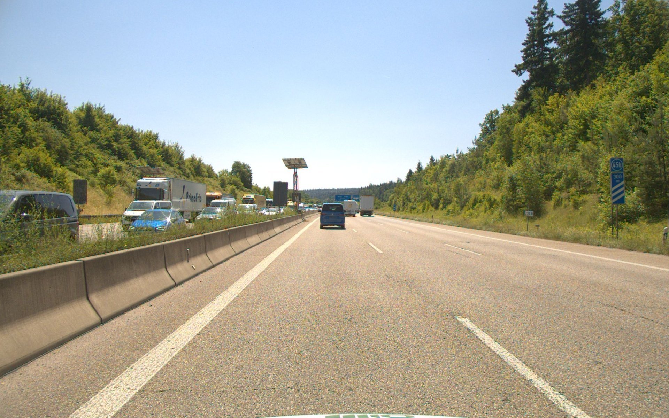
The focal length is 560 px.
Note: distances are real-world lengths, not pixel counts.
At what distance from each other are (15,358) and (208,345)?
1.82 m

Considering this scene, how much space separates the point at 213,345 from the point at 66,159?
71.4m

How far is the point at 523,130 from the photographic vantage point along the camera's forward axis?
7656 cm

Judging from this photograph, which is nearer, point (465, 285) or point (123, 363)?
point (123, 363)

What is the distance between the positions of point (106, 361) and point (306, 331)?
238 cm

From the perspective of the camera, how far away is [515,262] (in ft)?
53.1

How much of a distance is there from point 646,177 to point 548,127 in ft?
121

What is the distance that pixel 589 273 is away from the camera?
13.4 m

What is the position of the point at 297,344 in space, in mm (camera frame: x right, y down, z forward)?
(-473, 1470, 6246)

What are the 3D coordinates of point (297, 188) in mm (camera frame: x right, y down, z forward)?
(-5151, -1945, 68017)

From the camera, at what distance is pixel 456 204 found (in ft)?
254

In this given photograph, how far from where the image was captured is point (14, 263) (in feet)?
20.8

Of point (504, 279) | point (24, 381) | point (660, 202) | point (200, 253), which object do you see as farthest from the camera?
point (660, 202)

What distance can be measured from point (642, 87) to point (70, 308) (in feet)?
144

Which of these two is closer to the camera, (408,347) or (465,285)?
(408,347)

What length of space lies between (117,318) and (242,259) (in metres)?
8.61

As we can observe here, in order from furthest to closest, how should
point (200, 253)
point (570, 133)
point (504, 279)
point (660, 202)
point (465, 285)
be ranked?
1. point (570, 133)
2. point (660, 202)
3. point (200, 253)
4. point (504, 279)
5. point (465, 285)

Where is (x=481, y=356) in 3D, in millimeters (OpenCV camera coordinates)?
(1462, 1490, 5834)

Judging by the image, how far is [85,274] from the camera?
717cm

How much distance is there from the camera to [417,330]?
6.98 meters

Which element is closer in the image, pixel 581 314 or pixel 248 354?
pixel 248 354

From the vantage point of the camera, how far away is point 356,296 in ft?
31.6

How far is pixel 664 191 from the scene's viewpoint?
30.7 metres
